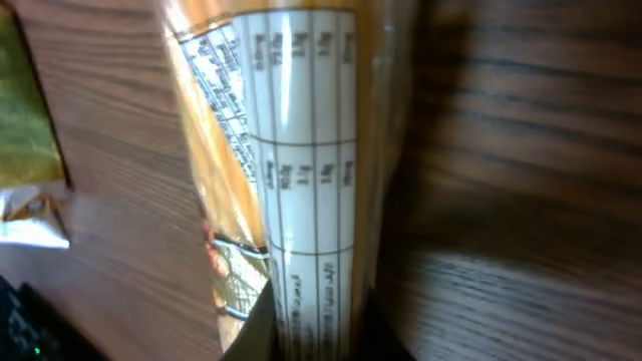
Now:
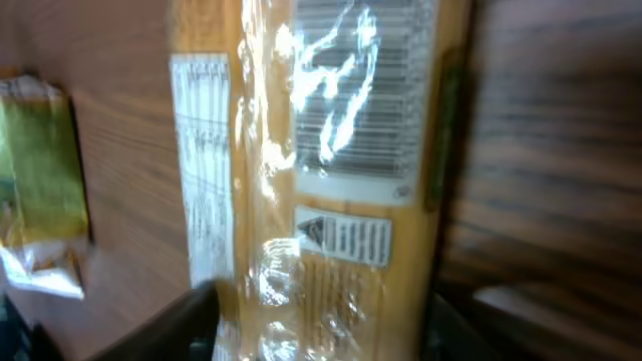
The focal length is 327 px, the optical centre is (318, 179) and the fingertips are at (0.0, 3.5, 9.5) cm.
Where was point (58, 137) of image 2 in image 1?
[9, 62]
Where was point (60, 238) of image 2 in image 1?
[33, 183]
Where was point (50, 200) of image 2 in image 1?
[12, 138]
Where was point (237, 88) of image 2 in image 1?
out of view
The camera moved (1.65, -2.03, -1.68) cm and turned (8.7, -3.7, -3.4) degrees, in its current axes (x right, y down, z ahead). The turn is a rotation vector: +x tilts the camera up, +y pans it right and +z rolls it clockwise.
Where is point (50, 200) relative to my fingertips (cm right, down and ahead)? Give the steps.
In image 1: (12, 138)
Lens distortion: small
With the camera's turn undone = (12, 138) rotated by (-8.7, 3.7, 3.4) degrees = (54, 172)
Shift in y = 172 - 200 = -28 px
Pixels from centre = 172 - 179 = -7 px
Depth = (focal length * move down - pixels from centre * move ahead) / shift = (327 * (-2.03) - (-7) * (-1.68)) / (-28) = (-663.81 - 11.76) / (-28) = -675.57 / (-28) = 24.1 cm
Right of the camera ~ -20.0 cm
Down from the camera ~ 1.6 cm
Offset = (right, down, depth) - fingertips = (-20.0, 1.6, 24.1) - (0.0, 3.5, 9.5) = (-20.0, -1.9, 14.6) cm
Between the fingers? no
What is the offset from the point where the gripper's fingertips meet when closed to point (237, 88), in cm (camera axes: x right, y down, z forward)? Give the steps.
In image 1: out of view, so can't triangulate
Estimated depth ~ 8.1 cm
Right of the camera = (x - centre x) * depth / focal length = (237 - 318) * 8.1 / 327 = -2.0 cm
Down from the camera = (y - centre y) * depth / focal length = (88 - 179) * 8.1 / 327 = -2.3 cm
Offset = (right, down, depth) - fingertips = (-2.0, -2.3, 8.1) - (0.0, 3.5, 9.5) = (-2.0, -5.8, -1.4) cm
Between the fingers? no
